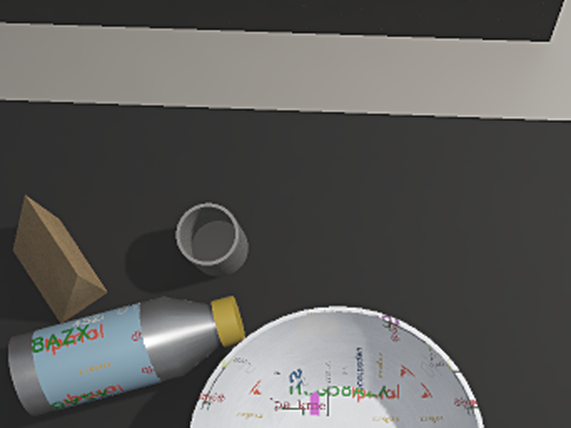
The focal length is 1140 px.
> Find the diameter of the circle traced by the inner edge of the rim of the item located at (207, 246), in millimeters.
34
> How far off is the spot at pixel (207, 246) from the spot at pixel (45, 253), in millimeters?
101
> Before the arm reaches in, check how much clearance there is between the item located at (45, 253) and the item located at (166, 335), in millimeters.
9
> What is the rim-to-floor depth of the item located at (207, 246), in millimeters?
40
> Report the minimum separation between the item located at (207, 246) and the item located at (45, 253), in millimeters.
59
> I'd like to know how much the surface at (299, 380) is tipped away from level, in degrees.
51
